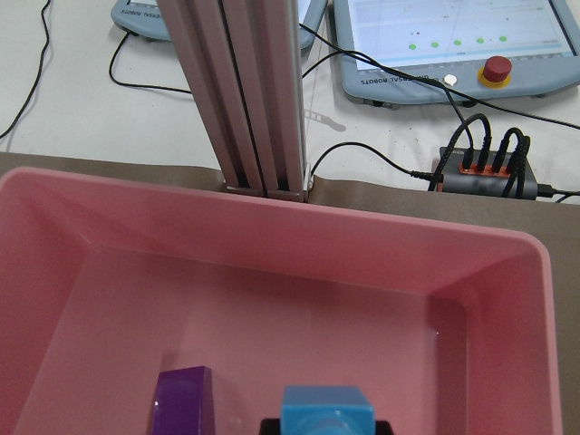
> Could you tell me how far apart pixel column 422, row 183 and the aluminium post near column 246, row 91 really are? Answer in inches. Answer in JSON.
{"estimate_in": 12}
> Find the distance between pixel column 181, row 28 and pixel column 482, row 75. Answer in inches. Answer in JSON.
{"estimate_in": 16}
> So how far away from us is the aluminium post near column 246, row 91 in this picture? Answer in inches. Answer in JSON.
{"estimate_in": 9}
> Next, the distance between pixel column 419, row 200 and pixel column 221, row 395. Answer in inches. Answer in JSON.
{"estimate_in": 8}
> Measure the straight-line distance from pixel column 84, row 262 to pixel column 504, row 175. Answer in inches. Answer in JSON.
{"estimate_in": 16}
